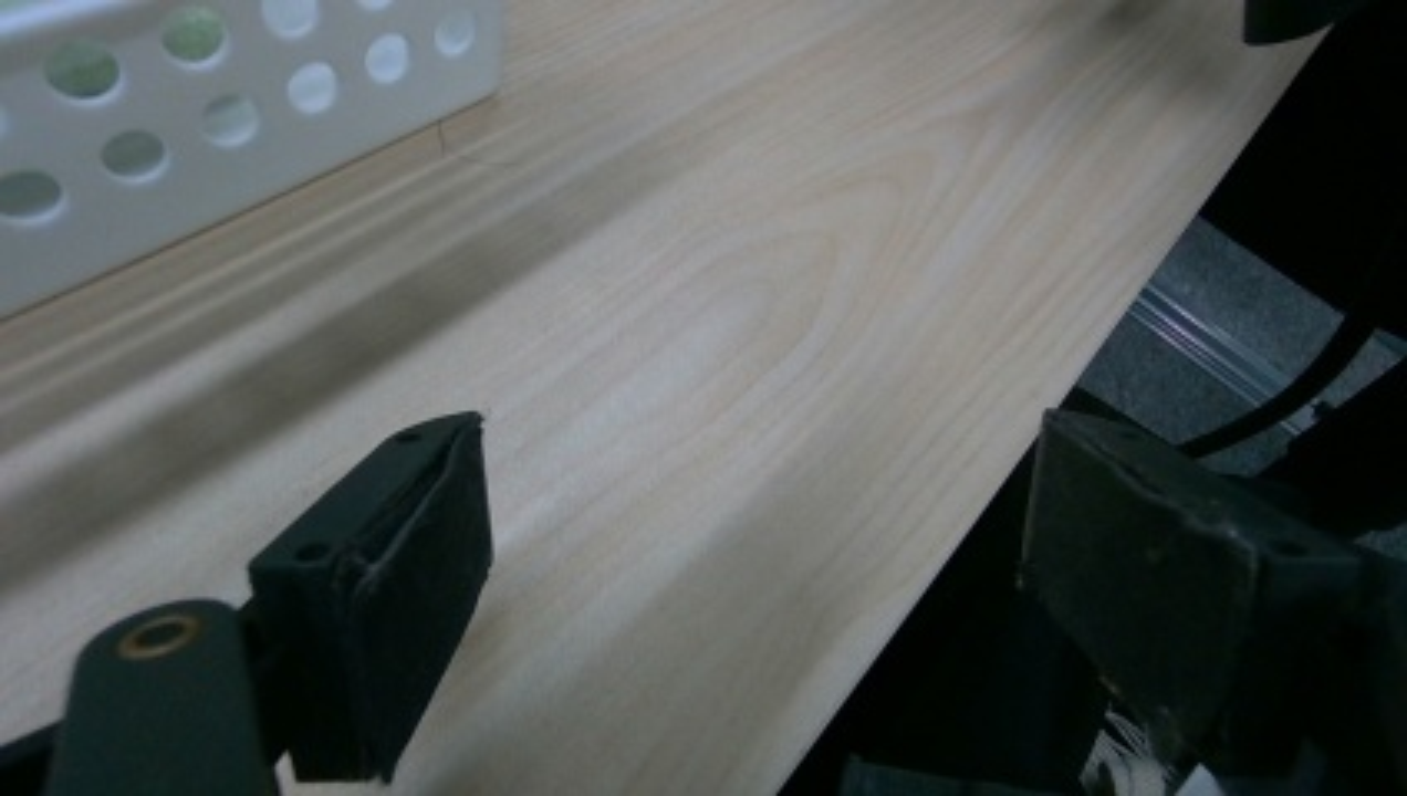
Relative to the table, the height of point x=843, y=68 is 0.0 cm.
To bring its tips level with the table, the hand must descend 2.0 cm.
